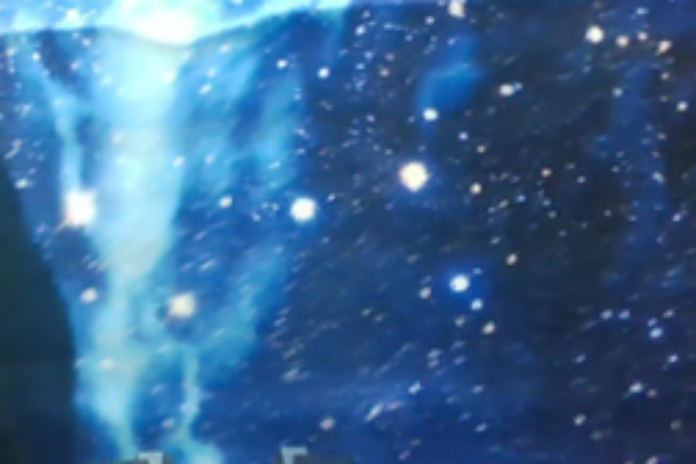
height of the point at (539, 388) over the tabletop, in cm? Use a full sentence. The point at (539, 388) is 0.0 cm above the tabletop.
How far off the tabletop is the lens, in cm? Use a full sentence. The camera is 44.8 cm above the tabletop.
